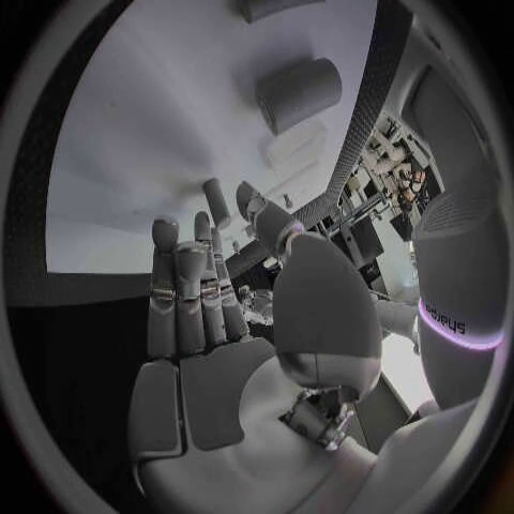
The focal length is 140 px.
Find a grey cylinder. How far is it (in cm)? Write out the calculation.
Pixel: (220, 213)
Endpoints: (209, 180), (225, 227)
Size in pixels = √((225 - 209)² + (227 - 180)²) = 50 px
True size ≈ 4.1 cm
Distance from the camera = focal length · true size / size in pixels = 140 · 4.1 / 50 = 11.5 cm
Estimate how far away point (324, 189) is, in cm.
31.8
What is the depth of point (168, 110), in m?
0.062
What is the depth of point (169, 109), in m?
0.062
